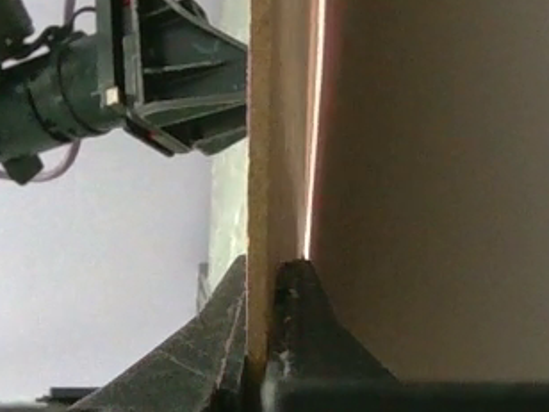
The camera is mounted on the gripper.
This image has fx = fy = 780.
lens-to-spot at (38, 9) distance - 764 mm
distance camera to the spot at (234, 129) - 445 mm
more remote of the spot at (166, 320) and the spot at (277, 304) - the spot at (166, 320)
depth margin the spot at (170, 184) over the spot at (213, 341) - 736 mm
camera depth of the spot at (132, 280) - 860 mm
